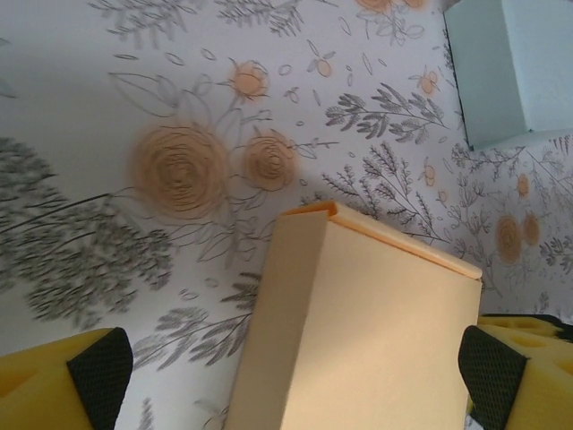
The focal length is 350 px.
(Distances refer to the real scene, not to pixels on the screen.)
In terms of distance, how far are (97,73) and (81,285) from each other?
77 millimetres

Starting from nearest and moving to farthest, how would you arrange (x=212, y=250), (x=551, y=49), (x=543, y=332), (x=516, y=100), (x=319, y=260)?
(x=319, y=260) → (x=212, y=250) → (x=543, y=332) → (x=516, y=100) → (x=551, y=49)

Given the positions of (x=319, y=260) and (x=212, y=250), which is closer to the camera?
(x=319, y=260)

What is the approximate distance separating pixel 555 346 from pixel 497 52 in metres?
0.219

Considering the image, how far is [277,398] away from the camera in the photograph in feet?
0.385

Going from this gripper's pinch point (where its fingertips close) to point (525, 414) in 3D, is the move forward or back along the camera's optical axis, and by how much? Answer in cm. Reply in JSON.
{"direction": "back", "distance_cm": 2.4}

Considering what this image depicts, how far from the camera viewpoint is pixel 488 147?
249mm

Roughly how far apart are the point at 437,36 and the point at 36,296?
0.279 meters

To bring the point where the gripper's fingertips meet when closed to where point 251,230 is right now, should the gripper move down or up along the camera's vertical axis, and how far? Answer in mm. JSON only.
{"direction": "up", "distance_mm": 28}

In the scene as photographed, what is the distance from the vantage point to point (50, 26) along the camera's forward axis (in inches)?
4.77

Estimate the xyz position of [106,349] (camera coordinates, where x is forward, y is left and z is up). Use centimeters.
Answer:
(8.3, 4.4, -3.2)

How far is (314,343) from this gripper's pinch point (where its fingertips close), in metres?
0.029

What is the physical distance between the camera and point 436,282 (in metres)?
0.157

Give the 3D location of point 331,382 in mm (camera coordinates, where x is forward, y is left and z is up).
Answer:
(122, -15, -59)

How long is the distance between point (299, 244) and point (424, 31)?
194 mm

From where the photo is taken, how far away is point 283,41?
175 millimetres

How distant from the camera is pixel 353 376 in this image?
12.7cm

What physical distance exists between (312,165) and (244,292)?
7.1 centimetres

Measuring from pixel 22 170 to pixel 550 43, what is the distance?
32.4cm

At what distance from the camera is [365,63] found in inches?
8.10

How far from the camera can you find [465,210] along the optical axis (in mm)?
248

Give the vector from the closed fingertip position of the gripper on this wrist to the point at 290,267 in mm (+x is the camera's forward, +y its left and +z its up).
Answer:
(45, 1, 14)

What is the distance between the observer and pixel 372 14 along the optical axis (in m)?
0.213

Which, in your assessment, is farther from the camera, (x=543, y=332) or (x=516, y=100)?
(x=516, y=100)

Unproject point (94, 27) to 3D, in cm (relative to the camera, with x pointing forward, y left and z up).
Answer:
(12.9, 7.3, 7.0)

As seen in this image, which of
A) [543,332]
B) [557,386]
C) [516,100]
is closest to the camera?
[557,386]

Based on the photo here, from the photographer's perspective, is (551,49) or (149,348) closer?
(149,348)
